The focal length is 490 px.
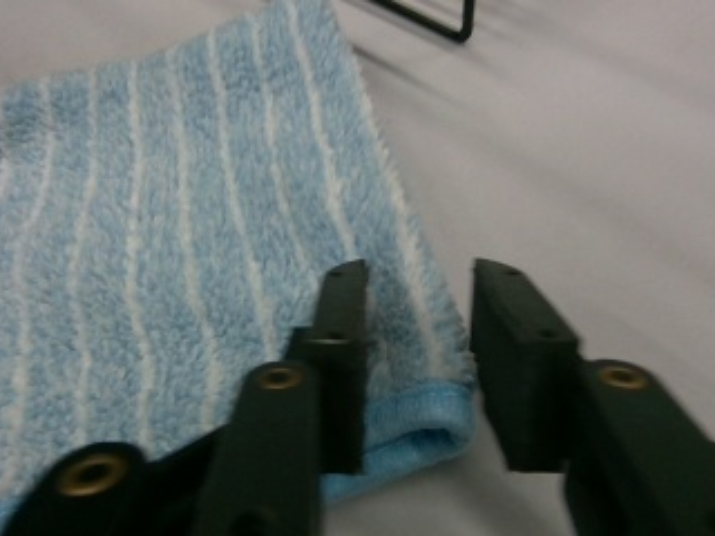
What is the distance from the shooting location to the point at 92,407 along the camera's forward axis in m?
0.10

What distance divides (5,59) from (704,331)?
0.896ft

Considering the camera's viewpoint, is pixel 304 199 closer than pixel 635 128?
Yes

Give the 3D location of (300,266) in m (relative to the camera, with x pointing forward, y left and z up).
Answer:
(0.110, 0.013, 0.000)

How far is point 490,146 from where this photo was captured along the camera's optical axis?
157 millimetres

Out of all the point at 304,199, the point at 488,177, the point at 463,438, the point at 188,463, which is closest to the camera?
the point at 188,463

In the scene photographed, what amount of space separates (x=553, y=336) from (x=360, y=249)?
0.158 ft

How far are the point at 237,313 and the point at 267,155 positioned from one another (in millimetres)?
51

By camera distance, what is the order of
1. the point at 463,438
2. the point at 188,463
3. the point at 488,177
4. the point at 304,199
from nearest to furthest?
the point at 188,463, the point at 463,438, the point at 304,199, the point at 488,177

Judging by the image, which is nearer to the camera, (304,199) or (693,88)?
(304,199)

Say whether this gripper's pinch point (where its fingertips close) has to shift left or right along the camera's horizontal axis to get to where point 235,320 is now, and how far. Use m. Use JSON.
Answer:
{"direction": "left", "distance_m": 0.039}

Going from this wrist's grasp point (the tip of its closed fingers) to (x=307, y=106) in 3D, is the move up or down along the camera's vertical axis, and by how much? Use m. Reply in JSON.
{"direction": "up", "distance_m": 0.053}

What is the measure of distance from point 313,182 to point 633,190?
0.10m

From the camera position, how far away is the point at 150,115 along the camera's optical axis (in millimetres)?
154

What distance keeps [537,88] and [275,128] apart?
94 mm

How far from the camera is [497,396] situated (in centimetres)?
7.9

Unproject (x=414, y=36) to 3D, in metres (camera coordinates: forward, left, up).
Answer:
(0.188, -0.022, 0.090)

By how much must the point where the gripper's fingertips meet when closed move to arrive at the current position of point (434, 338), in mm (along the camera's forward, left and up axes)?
(-21, -1, -7)

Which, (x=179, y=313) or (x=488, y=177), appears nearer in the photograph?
(x=179, y=313)

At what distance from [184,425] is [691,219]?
5.65 inches

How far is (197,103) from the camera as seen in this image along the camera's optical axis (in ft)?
0.50

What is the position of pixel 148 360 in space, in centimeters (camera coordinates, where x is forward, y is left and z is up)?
(10.3, 4.3, -1.9)

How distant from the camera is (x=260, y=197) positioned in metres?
0.13

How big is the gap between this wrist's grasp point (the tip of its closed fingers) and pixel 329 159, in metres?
0.04

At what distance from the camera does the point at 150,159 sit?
14.5 cm

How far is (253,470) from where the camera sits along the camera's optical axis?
5.2 centimetres

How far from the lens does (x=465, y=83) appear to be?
17.2 centimetres
